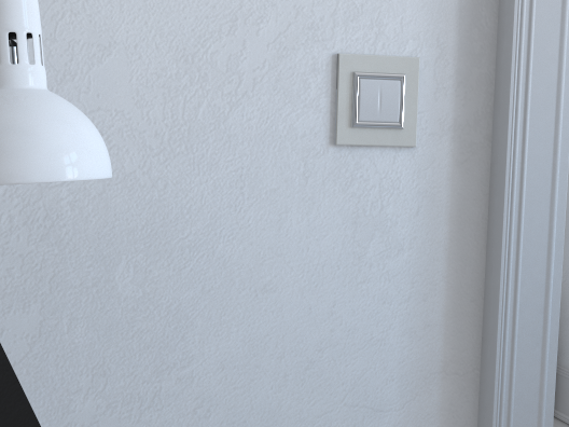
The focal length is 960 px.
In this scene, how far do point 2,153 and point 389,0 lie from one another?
0.66 meters

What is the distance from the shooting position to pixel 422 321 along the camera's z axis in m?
1.43

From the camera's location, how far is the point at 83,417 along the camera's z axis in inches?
51.8

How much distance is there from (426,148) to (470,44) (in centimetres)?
16

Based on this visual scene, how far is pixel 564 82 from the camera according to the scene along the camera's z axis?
4.60 ft

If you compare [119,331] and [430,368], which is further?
[430,368]

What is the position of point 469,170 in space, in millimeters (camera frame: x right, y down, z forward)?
(274, -63, 1427)

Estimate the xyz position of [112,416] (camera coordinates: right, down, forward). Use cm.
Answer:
(-24, 28, 132)

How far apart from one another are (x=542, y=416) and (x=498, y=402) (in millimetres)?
78

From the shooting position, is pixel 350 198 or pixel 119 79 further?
pixel 350 198

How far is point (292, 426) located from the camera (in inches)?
54.7

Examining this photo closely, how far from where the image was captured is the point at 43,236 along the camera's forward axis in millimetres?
1284

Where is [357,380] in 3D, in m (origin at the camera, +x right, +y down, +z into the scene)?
(0.11, 0.25, 1.41)

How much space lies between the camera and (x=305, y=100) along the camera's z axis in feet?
4.46

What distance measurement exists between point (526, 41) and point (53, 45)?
26.1 inches

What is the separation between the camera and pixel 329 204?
1.38m

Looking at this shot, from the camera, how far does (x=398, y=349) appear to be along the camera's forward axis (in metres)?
1.42

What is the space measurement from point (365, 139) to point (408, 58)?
0.43 feet

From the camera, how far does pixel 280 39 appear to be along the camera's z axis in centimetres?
134

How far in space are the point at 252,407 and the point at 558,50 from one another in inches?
26.8
